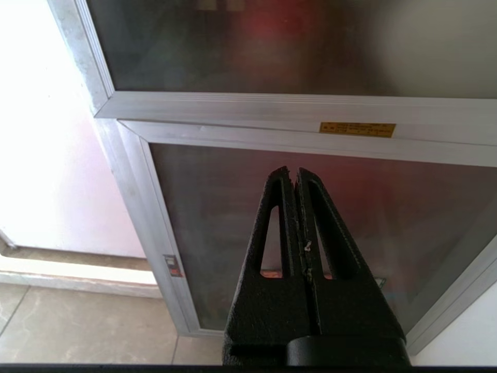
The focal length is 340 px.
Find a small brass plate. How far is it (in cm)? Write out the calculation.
Position in the image: (357, 129)
Endpoints: (319, 128), (394, 130)
Apparent size = sqrt((394 - 319)**2 + (130 - 128)**2) = 75 px
True size ~ 8.9 cm
Depth = focal length * true size / apparent size = 340 * 8.9 / 75 = 40.3 cm
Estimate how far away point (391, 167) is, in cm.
45.0
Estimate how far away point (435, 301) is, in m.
0.709
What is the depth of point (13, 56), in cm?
61.6
